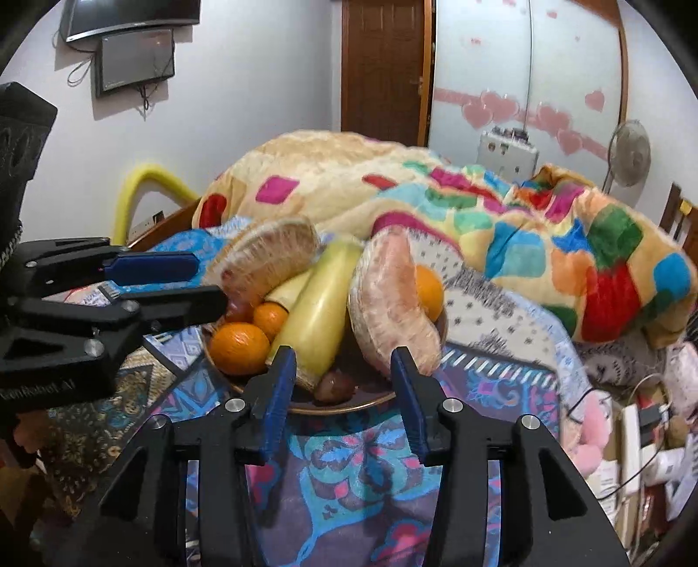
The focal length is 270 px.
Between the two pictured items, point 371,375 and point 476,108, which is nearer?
point 371,375

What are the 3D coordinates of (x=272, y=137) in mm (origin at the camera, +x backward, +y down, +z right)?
(-1729, -1124, -509)

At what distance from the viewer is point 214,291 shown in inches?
4.43

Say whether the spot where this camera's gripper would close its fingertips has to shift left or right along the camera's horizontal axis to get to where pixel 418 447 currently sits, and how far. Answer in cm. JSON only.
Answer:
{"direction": "right", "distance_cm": 2.1}

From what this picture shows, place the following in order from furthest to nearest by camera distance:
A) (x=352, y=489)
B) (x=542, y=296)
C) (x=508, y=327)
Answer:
(x=542, y=296) > (x=508, y=327) > (x=352, y=489)

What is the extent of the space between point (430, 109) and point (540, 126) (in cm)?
80.7

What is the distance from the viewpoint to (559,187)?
1.908 ft

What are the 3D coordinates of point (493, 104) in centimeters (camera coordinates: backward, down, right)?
(-128.7, -125.8, 103.5)

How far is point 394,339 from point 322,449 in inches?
3.04

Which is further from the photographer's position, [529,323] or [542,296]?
[542,296]

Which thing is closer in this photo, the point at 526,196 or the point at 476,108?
the point at 526,196

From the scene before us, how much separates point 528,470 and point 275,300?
6.88 inches

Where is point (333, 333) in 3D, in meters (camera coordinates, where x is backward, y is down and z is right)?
(-0.156, 0.025, -0.004)

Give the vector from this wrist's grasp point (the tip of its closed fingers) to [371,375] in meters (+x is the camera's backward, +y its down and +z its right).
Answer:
(-0.033, 0.017, 0.018)

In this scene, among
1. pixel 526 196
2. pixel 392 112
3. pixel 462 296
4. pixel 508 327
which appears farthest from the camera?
pixel 392 112

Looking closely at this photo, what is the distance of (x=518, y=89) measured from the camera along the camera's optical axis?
44.23 inches

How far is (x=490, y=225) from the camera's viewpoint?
42.3 centimetres

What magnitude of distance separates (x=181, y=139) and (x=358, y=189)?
1.168 metres

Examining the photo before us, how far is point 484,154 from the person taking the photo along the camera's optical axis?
1.277 m

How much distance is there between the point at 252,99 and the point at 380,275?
1851 millimetres

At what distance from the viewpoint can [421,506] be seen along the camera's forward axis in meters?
0.108

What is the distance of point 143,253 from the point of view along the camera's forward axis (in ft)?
0.404

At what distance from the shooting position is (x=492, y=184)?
767 mm

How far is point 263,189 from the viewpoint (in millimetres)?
566

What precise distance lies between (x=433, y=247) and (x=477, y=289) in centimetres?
12.4

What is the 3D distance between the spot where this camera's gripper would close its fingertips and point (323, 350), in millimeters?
22

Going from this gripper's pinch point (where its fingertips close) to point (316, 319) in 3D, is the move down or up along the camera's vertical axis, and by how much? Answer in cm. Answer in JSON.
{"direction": "up", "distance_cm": 1.9}
